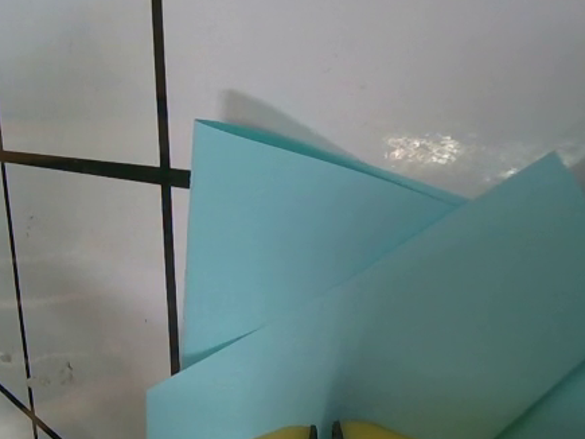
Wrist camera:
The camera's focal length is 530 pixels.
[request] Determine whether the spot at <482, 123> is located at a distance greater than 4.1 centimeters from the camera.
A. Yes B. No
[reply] A
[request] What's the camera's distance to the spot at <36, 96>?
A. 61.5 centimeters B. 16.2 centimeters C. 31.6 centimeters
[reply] B
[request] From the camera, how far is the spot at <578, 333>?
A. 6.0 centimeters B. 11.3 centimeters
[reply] A
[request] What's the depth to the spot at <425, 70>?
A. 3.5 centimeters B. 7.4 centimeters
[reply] B
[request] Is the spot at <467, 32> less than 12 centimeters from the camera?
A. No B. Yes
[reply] B
